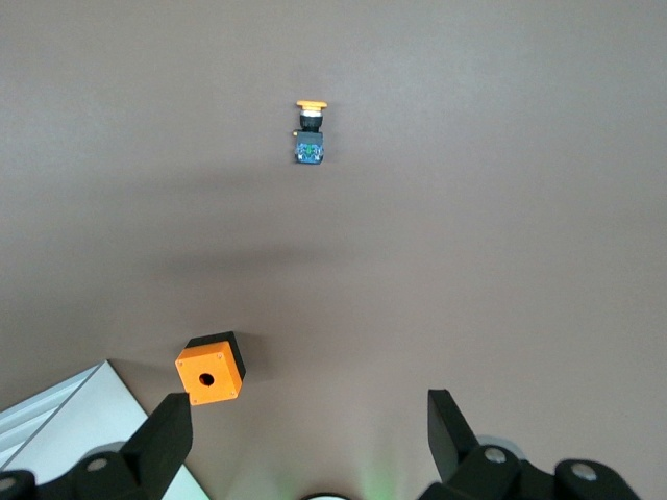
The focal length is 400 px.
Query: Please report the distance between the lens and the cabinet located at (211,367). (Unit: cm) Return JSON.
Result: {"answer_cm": 56.6}
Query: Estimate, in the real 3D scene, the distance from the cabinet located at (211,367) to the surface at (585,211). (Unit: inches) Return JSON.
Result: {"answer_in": 22.4}
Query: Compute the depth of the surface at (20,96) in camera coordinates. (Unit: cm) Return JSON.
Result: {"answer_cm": 52.1}
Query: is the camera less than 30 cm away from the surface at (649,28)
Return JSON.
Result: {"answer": false}
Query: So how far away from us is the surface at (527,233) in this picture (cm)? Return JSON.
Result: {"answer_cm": 57.4}
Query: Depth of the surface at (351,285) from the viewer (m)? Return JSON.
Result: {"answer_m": 0.597}
